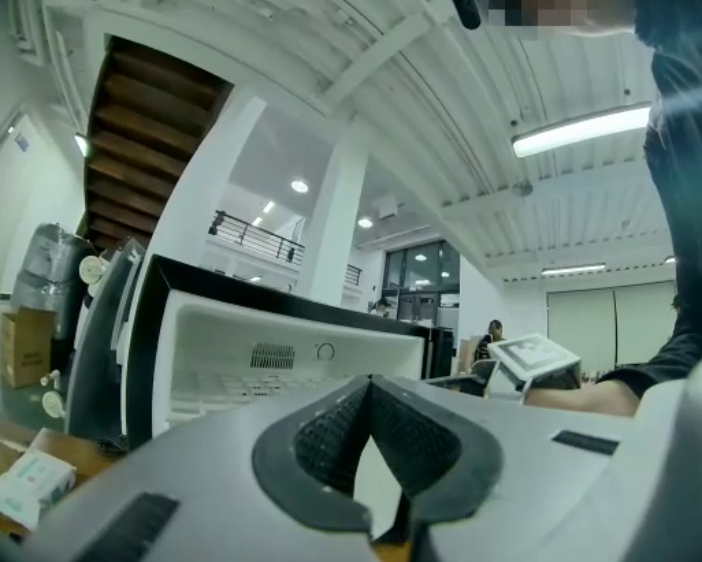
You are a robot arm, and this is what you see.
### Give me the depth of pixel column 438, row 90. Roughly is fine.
About 116 cm

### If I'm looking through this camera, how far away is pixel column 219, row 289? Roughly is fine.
About 16 cm

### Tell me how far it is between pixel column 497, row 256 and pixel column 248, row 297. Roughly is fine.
About 445 cm

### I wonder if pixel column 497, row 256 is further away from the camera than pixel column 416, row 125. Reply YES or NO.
YES

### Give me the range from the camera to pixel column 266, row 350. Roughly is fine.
About 38 cm

